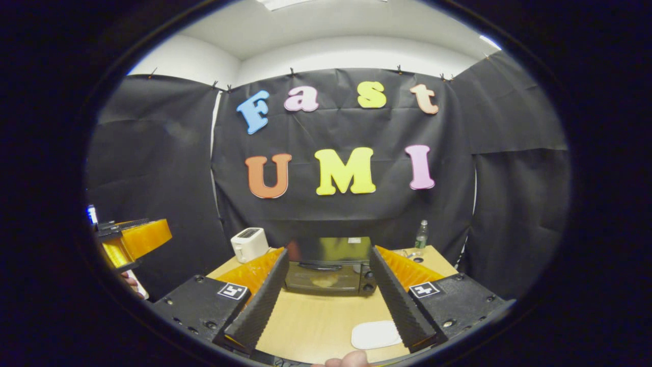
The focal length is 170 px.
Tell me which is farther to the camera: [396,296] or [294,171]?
[294,171]

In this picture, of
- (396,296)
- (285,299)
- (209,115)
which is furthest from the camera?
(209,115)

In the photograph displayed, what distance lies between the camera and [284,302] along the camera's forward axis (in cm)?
45.8

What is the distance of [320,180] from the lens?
0.979 metres

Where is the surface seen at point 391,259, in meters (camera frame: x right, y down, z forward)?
(0.053, 0.065, 0.113)

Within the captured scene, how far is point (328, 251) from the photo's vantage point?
1.827 feet

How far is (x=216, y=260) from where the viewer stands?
808mm

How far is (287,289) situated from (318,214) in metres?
0.542

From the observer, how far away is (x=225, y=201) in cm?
94.0

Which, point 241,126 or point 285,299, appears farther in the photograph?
point 241,126

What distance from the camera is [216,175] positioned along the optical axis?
0.873 metres

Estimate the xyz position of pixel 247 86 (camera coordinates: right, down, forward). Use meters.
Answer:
(-0.574, -0.830, 0.854)

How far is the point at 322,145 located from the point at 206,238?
1.001 metres

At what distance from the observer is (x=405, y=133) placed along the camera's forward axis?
0.887 meters

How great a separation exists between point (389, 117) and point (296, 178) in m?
0.744

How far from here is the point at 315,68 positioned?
92.1 centimetres

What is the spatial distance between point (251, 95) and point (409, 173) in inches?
47.76

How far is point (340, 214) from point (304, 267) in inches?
20.80

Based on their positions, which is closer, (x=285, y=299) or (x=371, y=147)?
(x=285, y=299)

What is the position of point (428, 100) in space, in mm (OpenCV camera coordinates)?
(723, -703, 824)

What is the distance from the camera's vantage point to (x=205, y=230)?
30.34 inches

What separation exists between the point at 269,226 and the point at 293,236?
169 millimetres

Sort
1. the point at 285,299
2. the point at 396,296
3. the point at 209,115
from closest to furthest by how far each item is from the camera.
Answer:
the point at 396,296
the point at 285,299
the point at 209,115
